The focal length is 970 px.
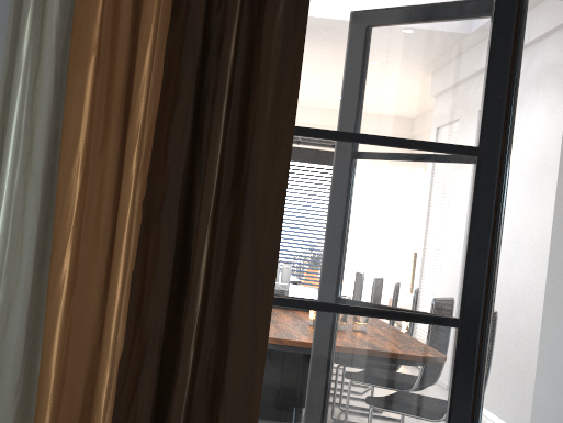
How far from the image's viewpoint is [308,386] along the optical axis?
2935 mm

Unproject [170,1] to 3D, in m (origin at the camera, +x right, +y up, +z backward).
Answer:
(-0.30, 0.57, -2.64)

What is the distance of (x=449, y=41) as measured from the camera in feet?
9.78

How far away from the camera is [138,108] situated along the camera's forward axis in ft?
8.40

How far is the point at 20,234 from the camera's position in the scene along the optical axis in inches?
102

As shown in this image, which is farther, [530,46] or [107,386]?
[530,46]

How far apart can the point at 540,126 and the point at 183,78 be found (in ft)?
18.6

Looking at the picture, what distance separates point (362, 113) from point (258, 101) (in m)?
0.50

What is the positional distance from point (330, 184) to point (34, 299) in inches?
37.2

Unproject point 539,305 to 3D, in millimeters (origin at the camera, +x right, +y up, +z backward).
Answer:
(1866, -688, -7340)

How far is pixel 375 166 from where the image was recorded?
2959 millimetres

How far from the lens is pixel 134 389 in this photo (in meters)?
2.57

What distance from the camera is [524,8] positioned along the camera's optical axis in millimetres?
2978

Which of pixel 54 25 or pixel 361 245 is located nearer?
pixel 54 25

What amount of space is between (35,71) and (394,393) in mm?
1408

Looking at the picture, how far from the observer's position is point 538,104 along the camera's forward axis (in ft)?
25.9

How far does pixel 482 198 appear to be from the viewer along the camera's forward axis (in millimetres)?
2972

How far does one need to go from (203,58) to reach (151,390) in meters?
0.90

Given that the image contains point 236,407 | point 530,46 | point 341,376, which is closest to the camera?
point 236,407

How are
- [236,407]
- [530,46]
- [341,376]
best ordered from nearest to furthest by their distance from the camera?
[236,407] < [341,376] < [530,46]

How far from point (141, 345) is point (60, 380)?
0.23 m

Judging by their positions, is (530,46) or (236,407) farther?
(530,46)

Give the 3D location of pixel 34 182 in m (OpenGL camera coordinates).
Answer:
(-0.67, 0.08, -2.58)
